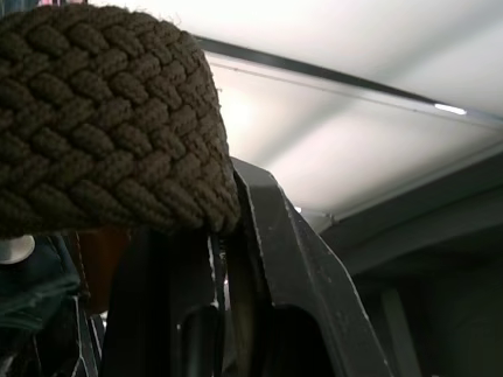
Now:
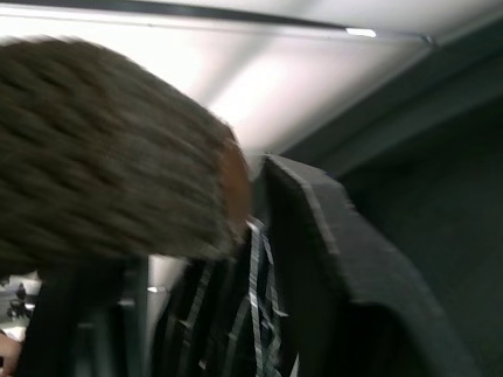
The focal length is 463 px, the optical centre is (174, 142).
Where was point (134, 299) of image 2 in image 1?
on the gripper
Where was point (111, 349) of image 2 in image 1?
on the gripper
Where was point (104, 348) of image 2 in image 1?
on the gripper
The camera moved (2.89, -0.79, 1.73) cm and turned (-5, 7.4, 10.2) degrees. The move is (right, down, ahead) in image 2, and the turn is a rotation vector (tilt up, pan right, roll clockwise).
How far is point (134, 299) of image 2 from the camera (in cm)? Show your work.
Same point in image 1: it moves with the camera, so can't triangulate
Depth by eye ≈ 6.9 cm
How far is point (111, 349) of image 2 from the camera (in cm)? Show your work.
Same point in image 1: it moves with the camera, so can't triangulate
Depth by eye ≈ 6.9 cm
